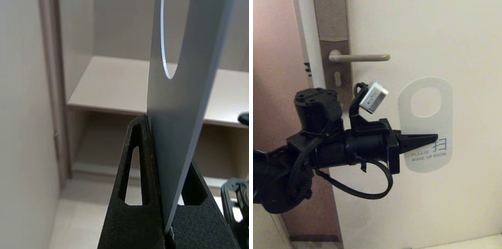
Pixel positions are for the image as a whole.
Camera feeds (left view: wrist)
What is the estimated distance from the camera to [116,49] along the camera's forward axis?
4.306 ft

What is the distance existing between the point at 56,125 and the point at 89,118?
465mm

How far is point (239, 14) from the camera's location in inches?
45.65

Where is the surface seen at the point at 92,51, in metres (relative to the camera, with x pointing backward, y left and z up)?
(-1.314, 0.157, 0.354)

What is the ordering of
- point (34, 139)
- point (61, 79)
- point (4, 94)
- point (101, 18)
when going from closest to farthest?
1. point (4, 94)
2. point (34, 139)
3. point (61, 79)
4. point (101, 18)

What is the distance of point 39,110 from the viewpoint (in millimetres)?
767

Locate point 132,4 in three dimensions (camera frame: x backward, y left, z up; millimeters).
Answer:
(-1193, -33, 528)

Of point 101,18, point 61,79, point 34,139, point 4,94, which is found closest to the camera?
point 4,94

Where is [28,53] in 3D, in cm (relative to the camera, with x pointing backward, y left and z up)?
(-66.2, 23.4, 17.4)

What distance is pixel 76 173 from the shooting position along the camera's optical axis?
1.180 meters

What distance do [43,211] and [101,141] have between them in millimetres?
526

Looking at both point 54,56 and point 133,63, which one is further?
point 133,63

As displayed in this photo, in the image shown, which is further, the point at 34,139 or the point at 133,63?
the point at 133,63

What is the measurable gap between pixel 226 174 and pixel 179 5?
0.778 meters

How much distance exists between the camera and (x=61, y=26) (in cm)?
82.7

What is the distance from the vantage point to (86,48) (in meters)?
1.190

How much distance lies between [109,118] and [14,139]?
0.903 m

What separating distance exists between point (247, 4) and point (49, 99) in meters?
0.913

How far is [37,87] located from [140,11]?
0.688 m

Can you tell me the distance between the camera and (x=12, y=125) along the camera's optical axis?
0.571m

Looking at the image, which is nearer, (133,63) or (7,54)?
(7,54)

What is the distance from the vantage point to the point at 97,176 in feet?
3.851

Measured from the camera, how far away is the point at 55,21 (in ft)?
2.624
